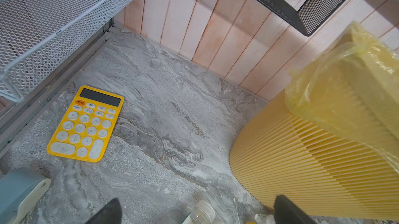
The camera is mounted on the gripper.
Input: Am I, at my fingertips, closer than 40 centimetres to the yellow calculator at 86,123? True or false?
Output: True.
